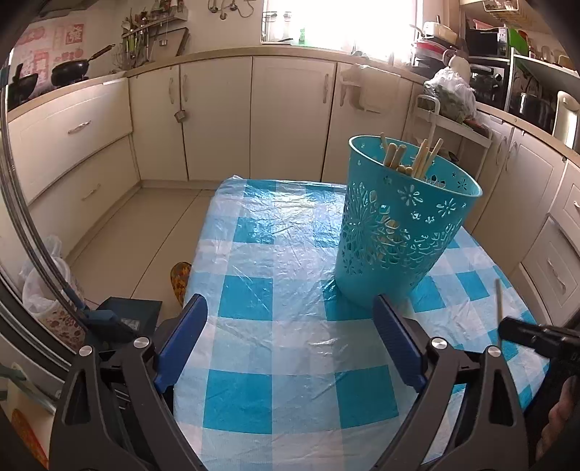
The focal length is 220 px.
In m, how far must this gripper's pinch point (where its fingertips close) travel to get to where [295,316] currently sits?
0.100

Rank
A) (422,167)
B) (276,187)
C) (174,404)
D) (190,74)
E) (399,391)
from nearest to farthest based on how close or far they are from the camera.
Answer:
(174,404), (399,391), (422,167), (276,187), (190,74)

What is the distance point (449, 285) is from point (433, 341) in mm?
260

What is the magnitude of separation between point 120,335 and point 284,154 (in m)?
1.000

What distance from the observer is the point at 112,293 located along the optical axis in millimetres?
644

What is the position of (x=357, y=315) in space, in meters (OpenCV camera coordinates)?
(0.075, 0.087, 0.222)

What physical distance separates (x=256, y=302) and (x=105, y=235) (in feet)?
3.678

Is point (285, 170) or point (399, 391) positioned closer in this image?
point (399, 391)

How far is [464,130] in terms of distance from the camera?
1.990ft

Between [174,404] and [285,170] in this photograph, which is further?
[285,170]

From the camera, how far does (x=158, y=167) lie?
1115 millimetres

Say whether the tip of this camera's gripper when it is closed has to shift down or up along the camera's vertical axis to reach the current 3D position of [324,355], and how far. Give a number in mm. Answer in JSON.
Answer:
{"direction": "down", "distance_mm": 77}

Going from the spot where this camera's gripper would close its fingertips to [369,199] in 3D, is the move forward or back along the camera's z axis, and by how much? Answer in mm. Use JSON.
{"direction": "forward", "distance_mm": 30}

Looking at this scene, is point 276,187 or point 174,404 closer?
point 174,404

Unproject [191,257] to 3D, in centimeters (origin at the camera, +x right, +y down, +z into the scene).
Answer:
(-38.8, 8.7, 83.5)

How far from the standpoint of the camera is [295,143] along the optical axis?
1006mm

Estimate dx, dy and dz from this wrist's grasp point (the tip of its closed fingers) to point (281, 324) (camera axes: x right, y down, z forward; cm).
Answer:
(-0.6, 5.4, 7.8)

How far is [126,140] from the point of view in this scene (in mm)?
933

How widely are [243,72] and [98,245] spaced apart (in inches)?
42.53

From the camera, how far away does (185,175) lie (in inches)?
45.46

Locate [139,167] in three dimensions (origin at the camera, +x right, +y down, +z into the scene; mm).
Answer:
(-912, -420, 1108)

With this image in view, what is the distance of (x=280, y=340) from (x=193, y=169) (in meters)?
1.165

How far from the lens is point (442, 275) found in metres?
0.270

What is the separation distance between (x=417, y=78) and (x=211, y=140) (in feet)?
3.472

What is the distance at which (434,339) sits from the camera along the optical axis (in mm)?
67

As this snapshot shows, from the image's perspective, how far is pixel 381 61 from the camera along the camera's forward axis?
42.30 inches

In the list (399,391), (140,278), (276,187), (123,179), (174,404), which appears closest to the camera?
(174,404)
